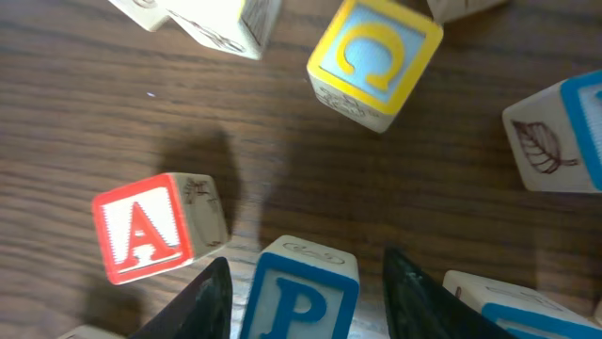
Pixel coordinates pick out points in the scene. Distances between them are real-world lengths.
Operator: Please estimate how far the spot at [196, 138] lies from the spot at [71, 134].
Robot: 60mm
Operator: Quick one: depth of the spot at [71, 134]?
Robot: 136mm
Operator: Check which of the spot at [594, 159] and the spot at [483, 144] is farther from the camera.
Robot: the spot at [483, 144]
Operator: Checking: how far is the spot at [133, 233] from my camera right now?
Robot: 96mm
Operator: What is the distance between the camera and the spot at [513, 172]?
Robot: 108mm
Operator: How far away does the spot at [502, 203] sit from the point where this was shot?
Robot: 108mm
Operator: Would you say the spot at [196, 138] sits under 200mm away from the camera?
Robot: yes
